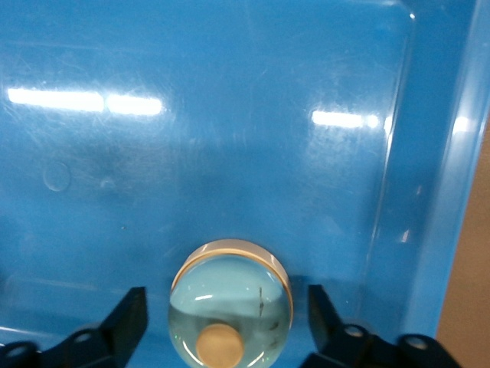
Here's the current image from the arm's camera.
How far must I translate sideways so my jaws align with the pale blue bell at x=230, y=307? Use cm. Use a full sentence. Compared with the fingertips, the pale blue bell at x=230, y=307 sits off to the side by 0.3 cm right.
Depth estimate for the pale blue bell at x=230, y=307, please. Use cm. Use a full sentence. The camera is separated from the pale blue bell at x=230, y=307 by 12.7 cm.
